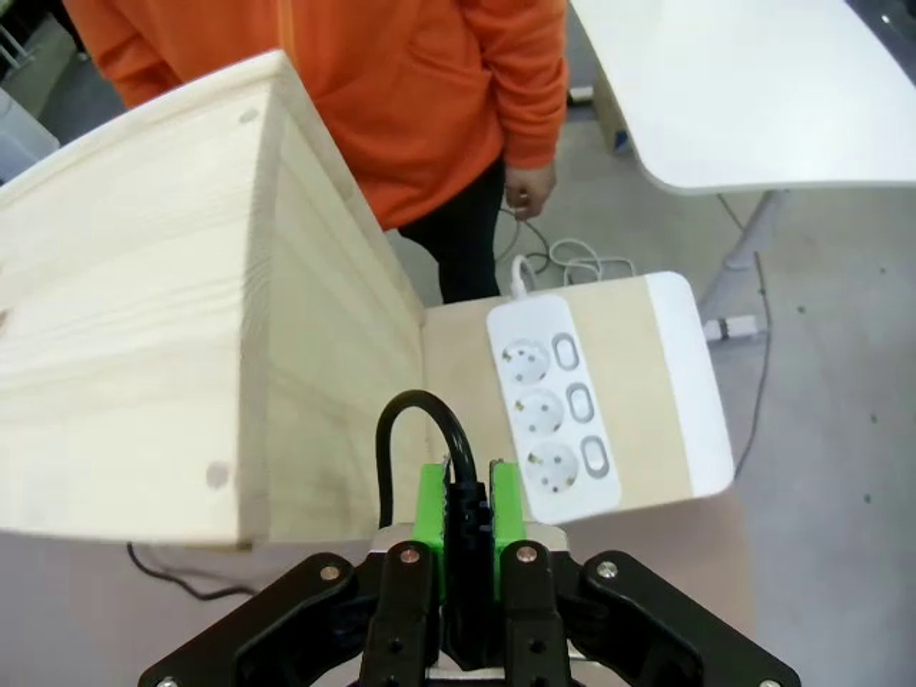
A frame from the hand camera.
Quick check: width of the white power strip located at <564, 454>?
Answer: About 7 cm.
